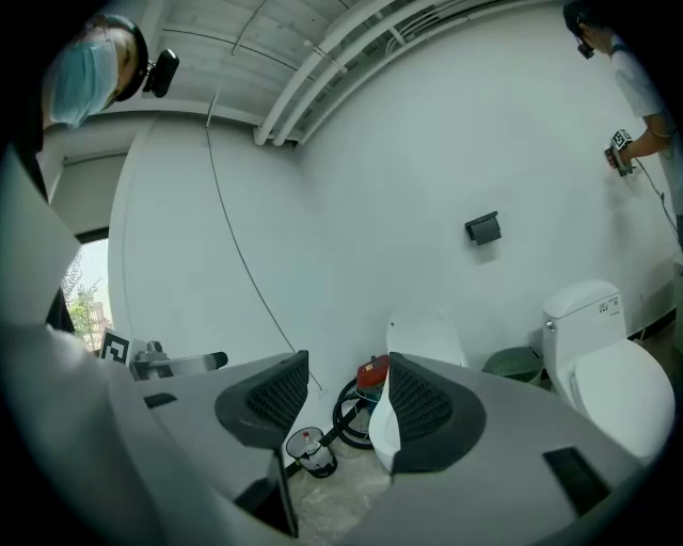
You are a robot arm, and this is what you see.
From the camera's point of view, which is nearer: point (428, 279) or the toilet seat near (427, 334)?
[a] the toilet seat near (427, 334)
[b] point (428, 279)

a

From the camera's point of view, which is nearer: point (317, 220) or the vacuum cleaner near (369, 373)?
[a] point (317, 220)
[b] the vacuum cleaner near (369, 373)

b

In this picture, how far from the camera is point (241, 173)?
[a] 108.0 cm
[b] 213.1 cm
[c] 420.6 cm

a

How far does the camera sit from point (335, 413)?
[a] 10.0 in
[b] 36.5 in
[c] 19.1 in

b

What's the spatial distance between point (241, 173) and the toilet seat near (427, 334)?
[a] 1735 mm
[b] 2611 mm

a

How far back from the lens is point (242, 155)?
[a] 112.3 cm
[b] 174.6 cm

a

